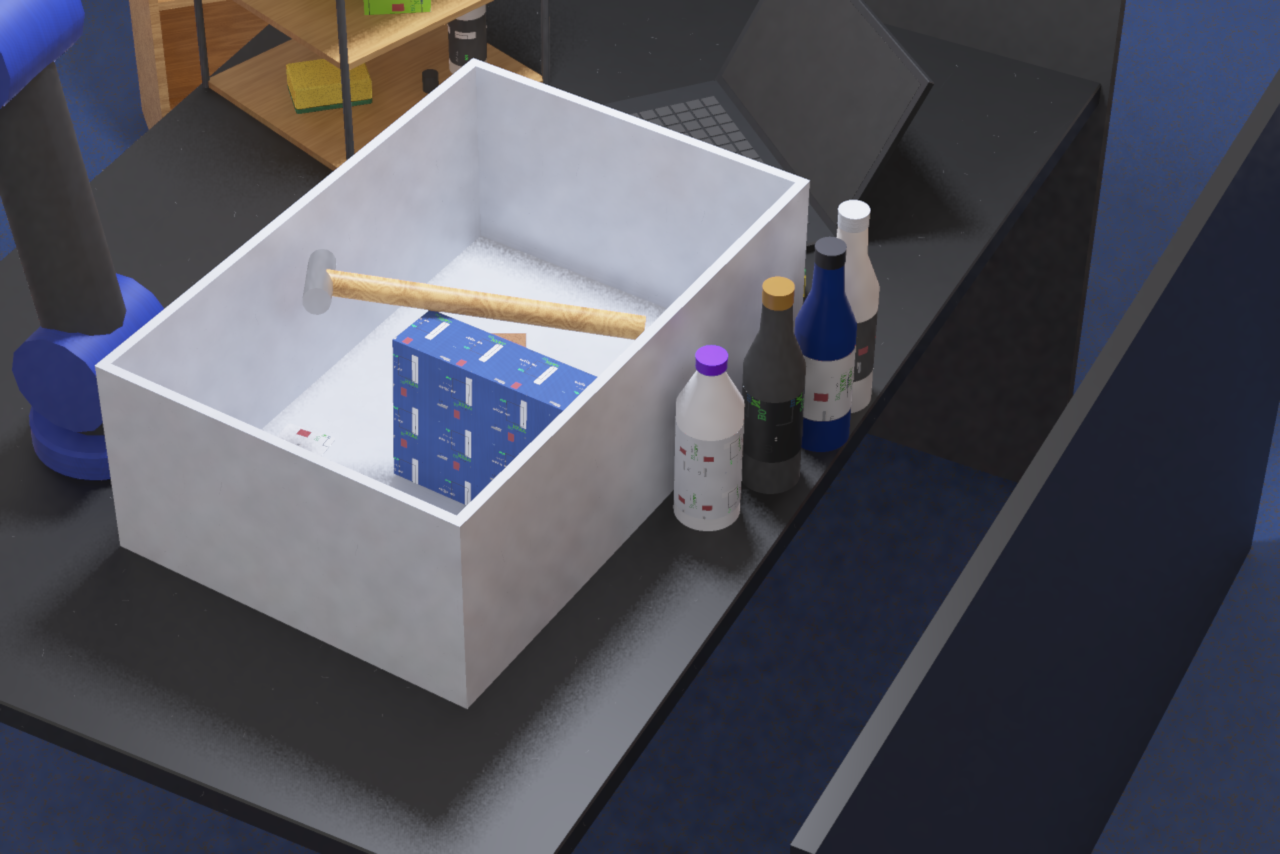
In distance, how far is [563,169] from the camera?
3.058 m

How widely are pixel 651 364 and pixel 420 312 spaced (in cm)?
43.3

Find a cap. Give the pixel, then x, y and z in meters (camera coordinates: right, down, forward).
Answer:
(430, 80), at (-0.239, -0.395, 3.369)

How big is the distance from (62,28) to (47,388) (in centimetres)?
37.1

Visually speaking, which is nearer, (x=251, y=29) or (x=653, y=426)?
(x=653, y=426)

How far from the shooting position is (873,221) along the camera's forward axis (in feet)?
10.547

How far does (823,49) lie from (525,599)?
2.837 feet

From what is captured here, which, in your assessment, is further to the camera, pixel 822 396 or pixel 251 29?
pixel 251 29

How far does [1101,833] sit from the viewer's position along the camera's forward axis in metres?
3.384

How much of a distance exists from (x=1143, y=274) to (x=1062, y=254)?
0.630 metres

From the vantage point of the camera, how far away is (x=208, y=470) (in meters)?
2.658

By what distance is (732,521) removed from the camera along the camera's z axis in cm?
283.6

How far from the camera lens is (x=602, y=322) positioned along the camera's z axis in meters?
2.824

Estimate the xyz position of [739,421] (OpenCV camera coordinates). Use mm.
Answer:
(93, -5, 2761)

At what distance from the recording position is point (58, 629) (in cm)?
271.8

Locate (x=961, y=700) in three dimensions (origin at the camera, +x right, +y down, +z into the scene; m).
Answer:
(0.274, 0.233, 2.518)

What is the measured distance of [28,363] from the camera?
2.819m

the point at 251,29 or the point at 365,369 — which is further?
the point at 251,29
